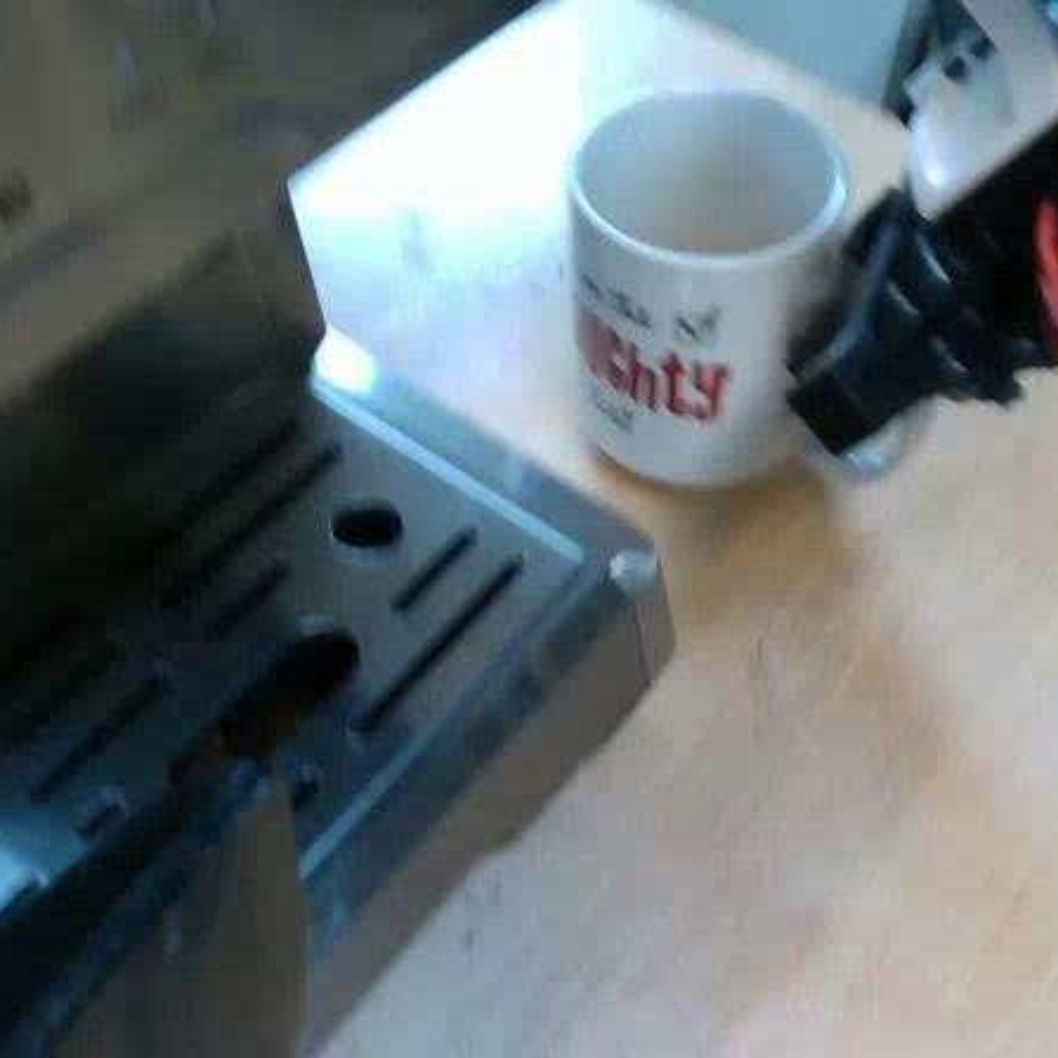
Question: What would the white mug measure tip to tip? A rough figure will do.
Answer: 5 inches

Question: The white mug width? A rough figure will do.
Answer: 3 inches

Question: Depth reading at the wooden table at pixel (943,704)? A rough figure will do.
Answer: 17 inches

